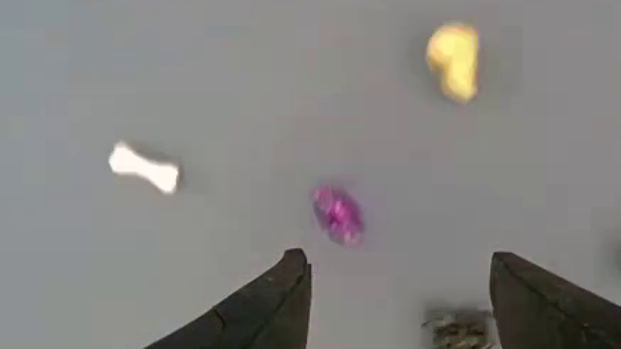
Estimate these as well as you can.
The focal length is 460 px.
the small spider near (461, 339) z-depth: 17.2 centimeters.
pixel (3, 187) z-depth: 19.0 centimeters.
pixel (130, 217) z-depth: 18.4 centimeters.
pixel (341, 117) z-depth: 17.1 centimeters.
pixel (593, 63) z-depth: 15.9 centimeters.
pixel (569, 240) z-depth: 16.5 centimeters.
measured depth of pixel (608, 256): 16.4 centimeters.
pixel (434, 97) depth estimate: 16.7 centimeters.
